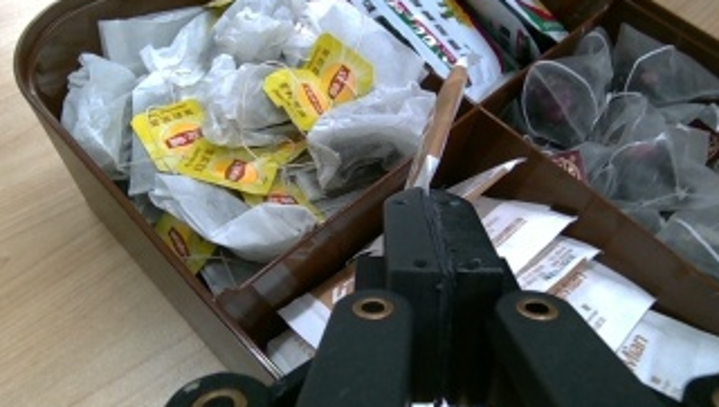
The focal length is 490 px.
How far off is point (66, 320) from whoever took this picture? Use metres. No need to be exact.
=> 0.18 metres
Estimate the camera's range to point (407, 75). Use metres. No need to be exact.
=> 0.19 metres
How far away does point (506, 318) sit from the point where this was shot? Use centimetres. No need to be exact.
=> 7 centimetres
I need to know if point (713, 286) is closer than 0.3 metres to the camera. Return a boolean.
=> True
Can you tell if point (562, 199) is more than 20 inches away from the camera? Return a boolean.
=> False
